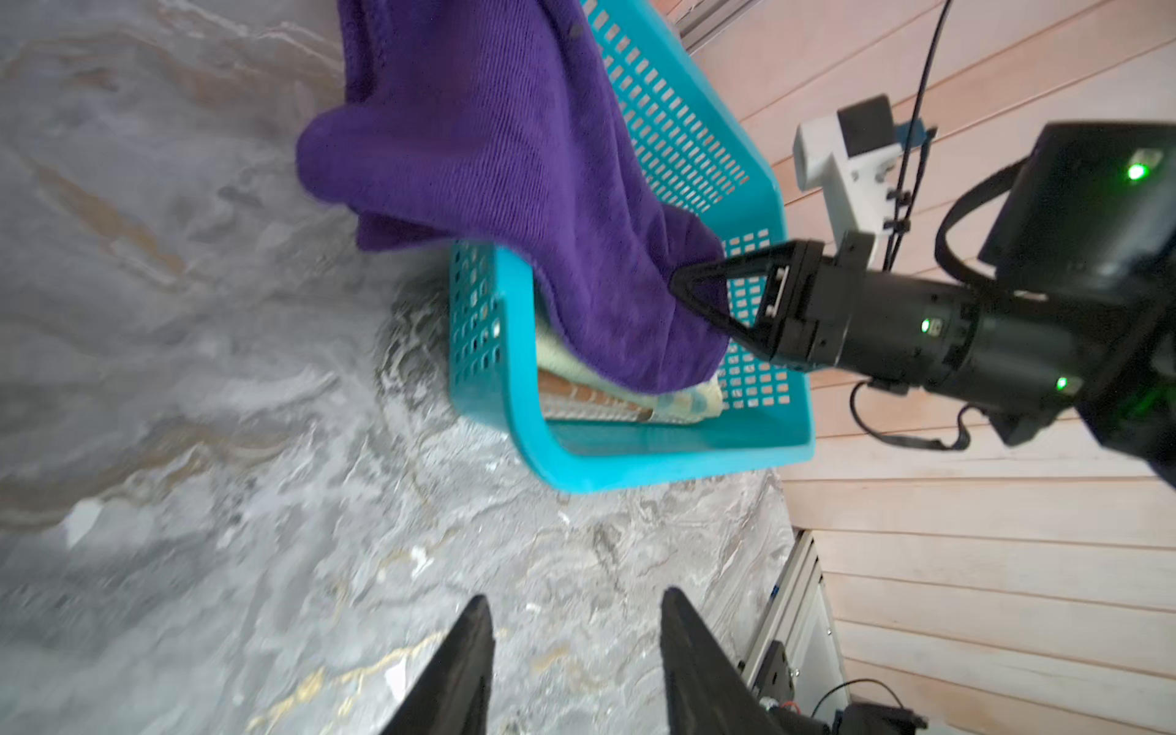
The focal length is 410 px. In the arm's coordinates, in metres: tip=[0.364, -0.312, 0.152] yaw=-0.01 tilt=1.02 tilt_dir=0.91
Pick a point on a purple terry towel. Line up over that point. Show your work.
Purple terry towel: at (475, 139)
Going straight down, the gripper lands at: (355, 563)
Error right in the image ≈ -0.019 m, after correcting for the viewing angle (in raw pixels, the point is right of the landing spot)
Error up in the image ≈ 0.129 m
Image right, in the arm's axes = (cos(yaw), sin(yaw)) = (cos(-0.01), sin(-0.01)) = (1.000, -0.010)
Image up, in the arm's axes = (-sin(yaw), cos(yaw)) = (0.010, 1.000)
Move = error right × image right + error up × image up = -0.019 × (1.000, -0.010) + 0.129 × (0.010, 1.000) = (-0.018, 0.129) m
New position = tip + move = (0.364, -0.312) + (-0.018, 0.129) = (0.346, -0.183) m
Distance to move = √((-0.018)² + 0.129²) = 0.130 m
Lined up before moving (within 0.02 m)? 0.130 ≥ 0.02, so no
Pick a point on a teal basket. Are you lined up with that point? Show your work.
Teal basket: at (708, 172)
Going straight down, the gripper lands at: (355, 563)
Error right in the image ≈ 0.229 m
Error up in the image ≈ 0.290 m
Image right, in the arm's axes = (cos(yaw), sin(yaw)) = (cos(-0.01), sin(-0.01)) = (1.000, -0.010)
Image up, in the arm's axes = (-sin(yaw), cos(yaw)) = (0.010, 1.000)
Move = error right × image right + error up × image up = 0.229 × (1.000, -0.010) + 0.290 × (0.010, 1.000) = (0.232, 0.288) m
New position = tip + move = (0.364, -0.312) + (0.232, 0.288) = (0.596, -0.024) m
Distance to move = √(0.232² + 0.288²) = 0.370 m
Lined up (within 0.02 m)? 0.370 ≥ 0.02, so no
